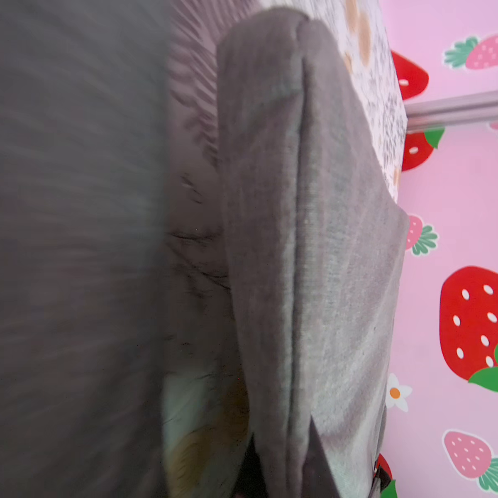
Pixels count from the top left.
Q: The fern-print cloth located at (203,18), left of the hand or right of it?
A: Left
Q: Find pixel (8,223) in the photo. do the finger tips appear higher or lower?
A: Lower
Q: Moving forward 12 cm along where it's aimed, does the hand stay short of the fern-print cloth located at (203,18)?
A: No
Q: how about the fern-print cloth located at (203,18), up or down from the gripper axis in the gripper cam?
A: Up
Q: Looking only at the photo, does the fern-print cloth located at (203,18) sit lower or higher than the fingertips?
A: Higher
